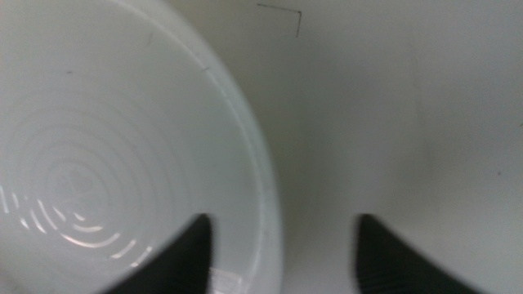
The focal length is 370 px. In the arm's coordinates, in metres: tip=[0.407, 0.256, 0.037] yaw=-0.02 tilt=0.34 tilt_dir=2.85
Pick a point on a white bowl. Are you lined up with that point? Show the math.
White bowl: pixel (133, 152)
Where the gripper would land: (300, 212)
Gap right in the image: about -0.068 m
Gap up in the image: about 0.020 m
Image right, in the arm's axes = (cos(yaw), sin(yaw)) = (cos(-0.02), sin(-0.02)) = (1.000, -0.020)
Image up, in the arm's axes = (-sin(yaw), cos(yaw)) = (0.020, 1.000)
Move = gap right * image right + gap up * image up = -0.068 * (1.000, -0.020) + 0.020 * (0.020, 1.000) = (-0.068, 0.021) m
Target = tip + move = (0.407, 0.256) + (-0.068, 0.021) = (0.339, 0.277) m
Distance to move = sqrt((-0.068)^2 + 0.021^2) = 0.071 m
Lined up (within 0.02 m)? 0.071 >= 0.02, so no
